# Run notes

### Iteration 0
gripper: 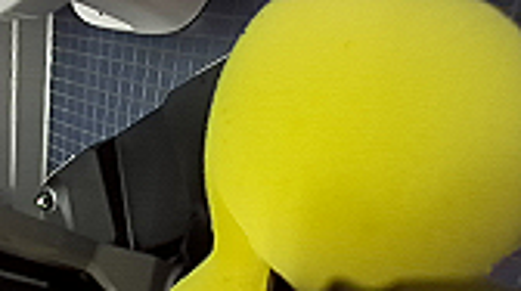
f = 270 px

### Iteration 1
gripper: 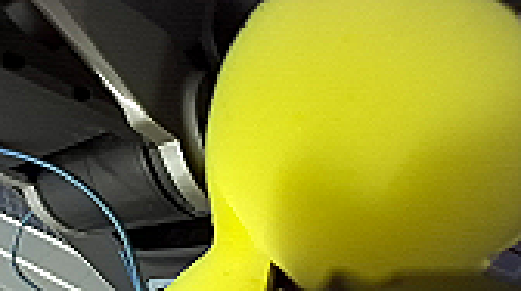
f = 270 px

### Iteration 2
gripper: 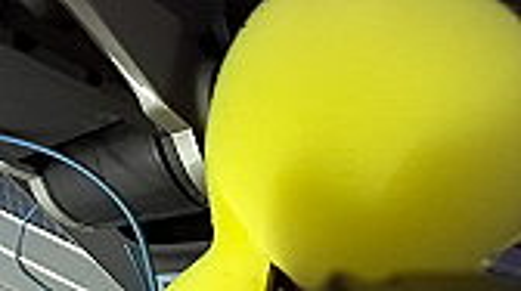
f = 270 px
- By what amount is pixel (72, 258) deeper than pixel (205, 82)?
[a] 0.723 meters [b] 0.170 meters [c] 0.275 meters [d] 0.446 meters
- [a]
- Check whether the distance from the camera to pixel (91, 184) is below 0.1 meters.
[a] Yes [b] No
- [b]
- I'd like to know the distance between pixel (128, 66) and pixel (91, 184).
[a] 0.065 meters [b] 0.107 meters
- [b]
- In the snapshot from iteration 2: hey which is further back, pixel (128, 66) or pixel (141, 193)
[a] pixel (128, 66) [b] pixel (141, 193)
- [b]
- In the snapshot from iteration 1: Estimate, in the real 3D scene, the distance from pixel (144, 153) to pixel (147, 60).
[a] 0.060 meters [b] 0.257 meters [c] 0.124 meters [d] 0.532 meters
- [a]
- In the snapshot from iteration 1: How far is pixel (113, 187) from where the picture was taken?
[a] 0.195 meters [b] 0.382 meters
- [a]
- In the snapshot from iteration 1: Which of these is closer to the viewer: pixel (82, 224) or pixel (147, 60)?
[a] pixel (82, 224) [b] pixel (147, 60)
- [b]
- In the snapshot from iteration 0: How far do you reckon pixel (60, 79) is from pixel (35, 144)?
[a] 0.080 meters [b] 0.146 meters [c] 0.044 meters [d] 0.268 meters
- [d]
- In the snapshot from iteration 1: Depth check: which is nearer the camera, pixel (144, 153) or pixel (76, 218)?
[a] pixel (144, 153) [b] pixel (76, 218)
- [a]
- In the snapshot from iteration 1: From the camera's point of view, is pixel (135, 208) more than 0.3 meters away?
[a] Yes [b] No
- [b]
